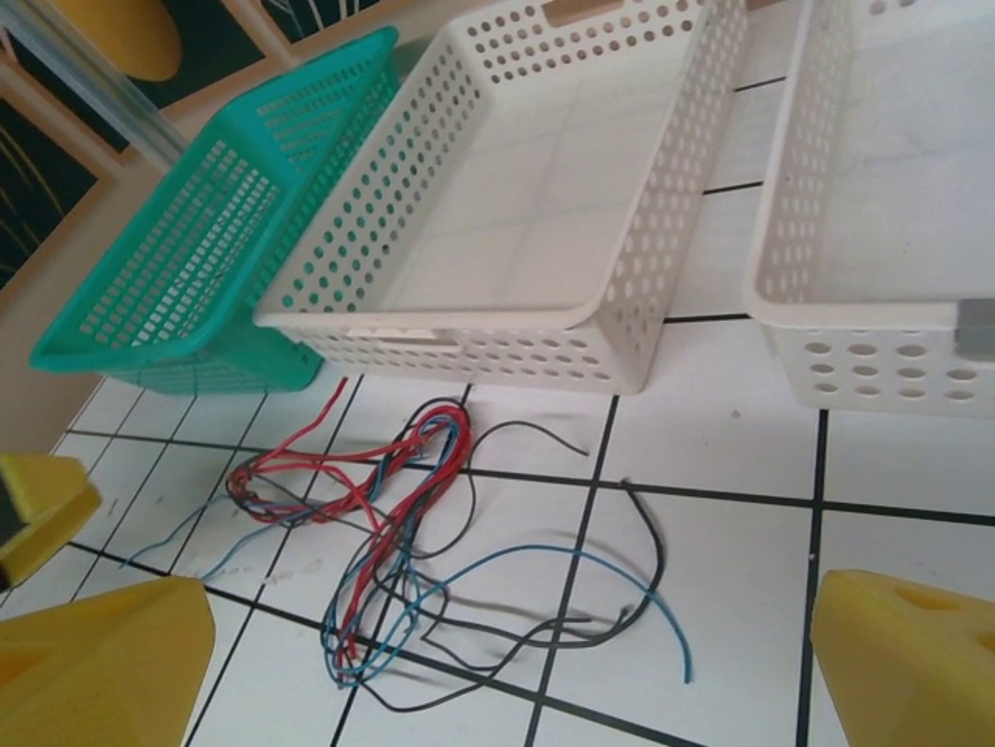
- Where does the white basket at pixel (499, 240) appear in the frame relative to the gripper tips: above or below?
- above
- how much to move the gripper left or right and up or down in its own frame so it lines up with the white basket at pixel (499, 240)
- left by 0.1 in / down by 1.5 in
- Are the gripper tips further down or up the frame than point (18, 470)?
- down
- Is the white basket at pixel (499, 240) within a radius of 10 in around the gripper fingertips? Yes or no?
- no
